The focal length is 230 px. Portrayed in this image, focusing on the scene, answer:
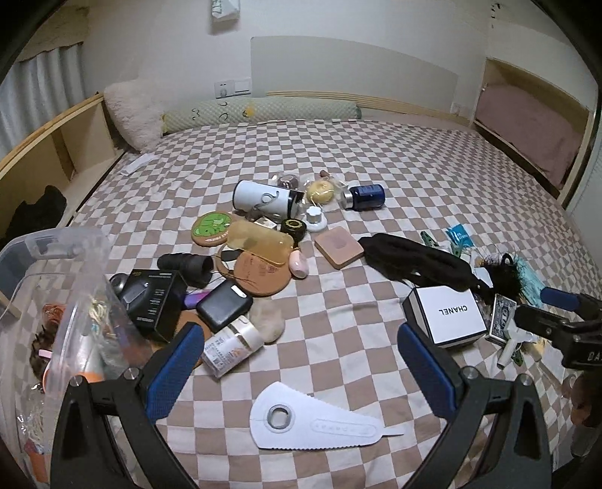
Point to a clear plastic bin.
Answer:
(49, 300)

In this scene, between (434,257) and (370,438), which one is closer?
(370,438)

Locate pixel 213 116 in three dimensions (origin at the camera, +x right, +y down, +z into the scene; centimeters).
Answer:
(-36.3, -60.0, 80.0)

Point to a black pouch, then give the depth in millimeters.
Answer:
[224,306], 319 millimeters

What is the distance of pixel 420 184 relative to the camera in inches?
22.51

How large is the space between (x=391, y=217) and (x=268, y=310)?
1.092ft

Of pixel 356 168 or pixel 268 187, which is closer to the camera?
pixel 268 187

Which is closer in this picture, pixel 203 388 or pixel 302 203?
pixel 203 388

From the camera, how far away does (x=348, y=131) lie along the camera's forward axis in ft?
2.67

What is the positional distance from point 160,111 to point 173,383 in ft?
3.46

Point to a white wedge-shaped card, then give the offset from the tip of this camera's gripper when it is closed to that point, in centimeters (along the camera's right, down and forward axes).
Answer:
(312, 418), offset (1.7, 15.0, 9.0)

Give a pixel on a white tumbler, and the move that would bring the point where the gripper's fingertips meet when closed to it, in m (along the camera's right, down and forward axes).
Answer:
[263,197], offset (-0.065, -0.149, 0.290)

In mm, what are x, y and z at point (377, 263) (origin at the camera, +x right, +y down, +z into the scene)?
(137, 10, 387)

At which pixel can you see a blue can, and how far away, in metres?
(365,196), 0.460 metres

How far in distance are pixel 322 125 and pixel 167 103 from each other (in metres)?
0.76

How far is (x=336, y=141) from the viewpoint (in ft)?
2.44

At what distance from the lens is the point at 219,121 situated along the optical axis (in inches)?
32.00

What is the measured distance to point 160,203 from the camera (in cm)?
48.3

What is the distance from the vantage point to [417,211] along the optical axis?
0.49m

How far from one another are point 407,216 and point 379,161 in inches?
10.54

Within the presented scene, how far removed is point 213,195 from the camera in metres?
0.52

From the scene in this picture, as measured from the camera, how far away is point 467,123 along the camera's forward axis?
1.04 meters

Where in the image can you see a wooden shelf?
(49, 150)
